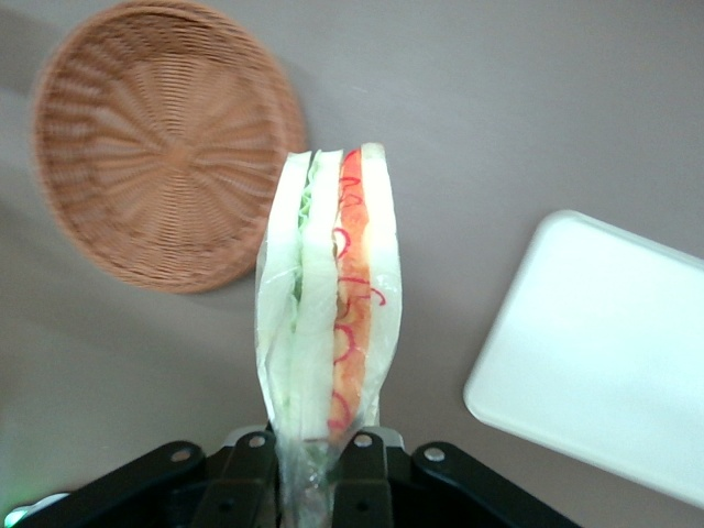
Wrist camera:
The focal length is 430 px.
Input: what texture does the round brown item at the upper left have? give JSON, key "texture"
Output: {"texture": "woven"}
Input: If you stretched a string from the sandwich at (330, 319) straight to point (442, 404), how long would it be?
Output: 428mm
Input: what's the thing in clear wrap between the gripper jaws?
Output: It's a wrapped sandwich.
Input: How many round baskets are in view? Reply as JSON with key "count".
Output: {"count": 1}
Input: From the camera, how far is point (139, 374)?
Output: 544mm
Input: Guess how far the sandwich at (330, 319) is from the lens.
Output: 137mm
